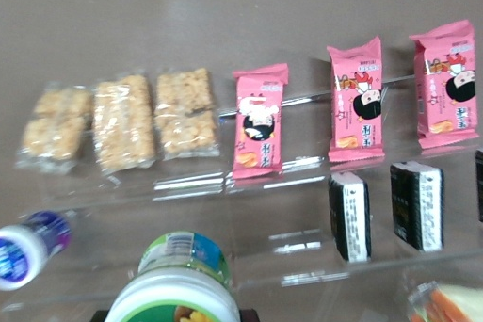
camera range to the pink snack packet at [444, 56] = 36.2cm.
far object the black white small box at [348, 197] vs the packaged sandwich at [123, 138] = The packaged sandwich.
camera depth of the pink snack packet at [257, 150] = 39.4cm.
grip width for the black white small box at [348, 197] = 3.5cm.
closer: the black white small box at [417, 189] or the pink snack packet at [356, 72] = The black white small box.
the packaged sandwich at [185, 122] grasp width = 6.7cm.
